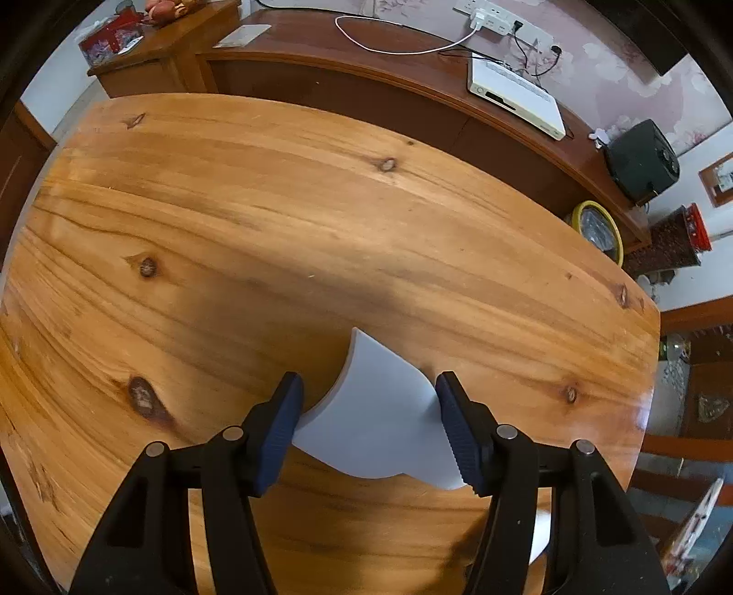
Depth of point (x=321, y=384) from the viewer? Report lengths in mm.
Answer:
125 mm
Camera-to-point (x=481, y=450) range? Report lengths in mm.
Answer:
67 mm
Is point (x=300, y=367) farther from the camera than point (x=370, y=172), or is it the other way around?
Answer:
Point (x=370, y=172)
What's the depth of point (x=179, y=352) in this frame? Report lengths in mm.
Answer:
115 mm
Depth of point (x=430, y=402) from the viewer? Report lengths in mm.
Answer:
106 mm
Looking at this photo, what's the depth of point (x=542, y=285)? Report lengths in mm.
Answer:
155 mm
In three-dimensional space, how far apart are point (x=481, y=450) and point (x=430, y=402)? Report lengths in mm.
Answer:
39 mm
